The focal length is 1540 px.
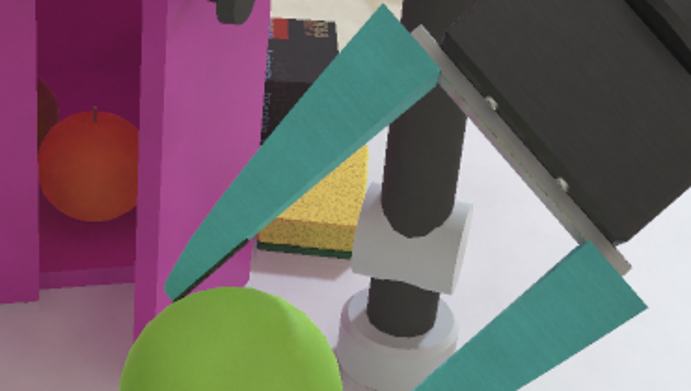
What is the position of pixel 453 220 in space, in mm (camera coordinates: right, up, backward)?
(61, -14, -870)

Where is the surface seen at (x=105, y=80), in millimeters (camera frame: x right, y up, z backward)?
(-180, 86, -1166)

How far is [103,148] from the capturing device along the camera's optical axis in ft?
3.199

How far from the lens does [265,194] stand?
49.5 cm

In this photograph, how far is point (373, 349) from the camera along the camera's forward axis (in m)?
0.903

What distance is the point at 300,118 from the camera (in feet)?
1.622

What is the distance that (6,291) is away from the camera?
3.108ft

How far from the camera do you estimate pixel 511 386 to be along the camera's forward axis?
0.486 m

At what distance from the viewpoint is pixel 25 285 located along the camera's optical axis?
0.948m

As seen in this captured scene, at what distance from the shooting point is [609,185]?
48.0cm

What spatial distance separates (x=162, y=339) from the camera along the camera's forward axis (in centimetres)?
47.3
